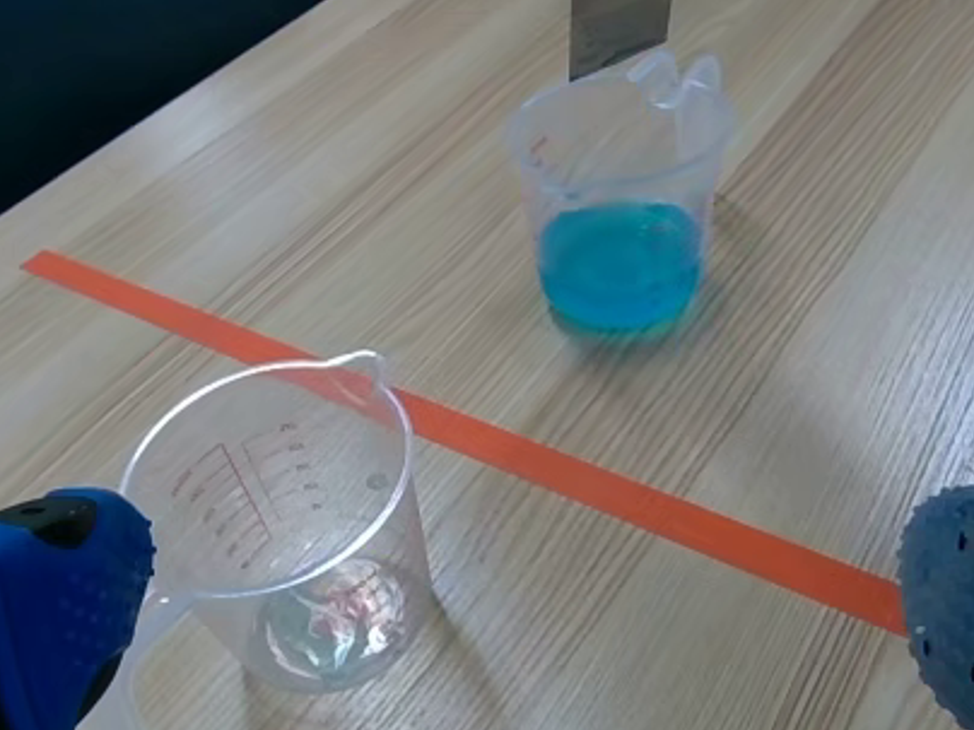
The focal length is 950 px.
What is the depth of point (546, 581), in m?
0.355
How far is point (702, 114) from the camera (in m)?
0.409
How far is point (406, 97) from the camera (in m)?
0.623
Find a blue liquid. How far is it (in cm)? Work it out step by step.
Position in the image: (618, 261)
Edge pixels: (541, 267), (700, 267)
Size in pixels = 700 − 541 = 159 px
Real size ≈ 7.0 cm
Distance = focal length × real size / size in pixels = 950 × 7.0 / 159 = 41.8 cm
